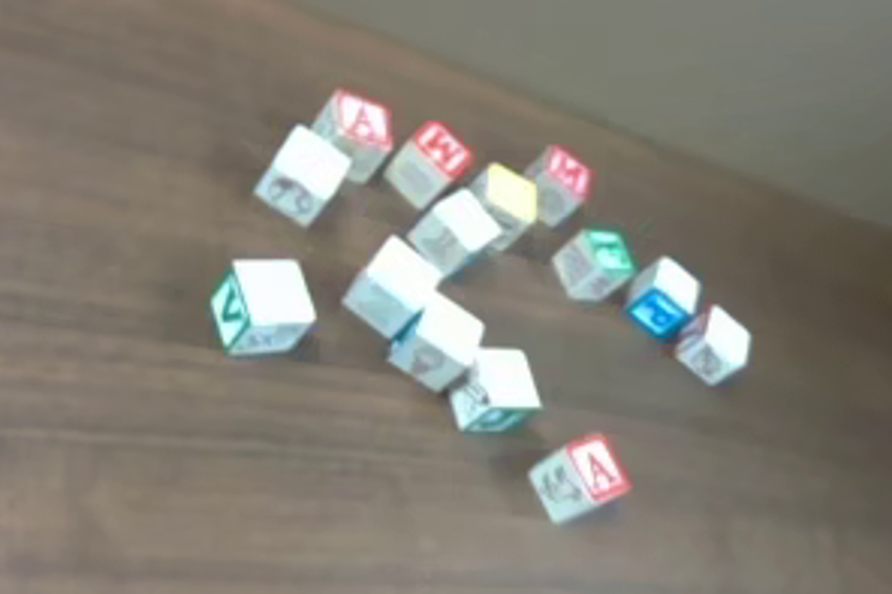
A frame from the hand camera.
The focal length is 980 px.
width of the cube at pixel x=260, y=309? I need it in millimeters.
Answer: 42 mm
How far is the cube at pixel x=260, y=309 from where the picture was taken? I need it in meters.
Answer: 0.402 m
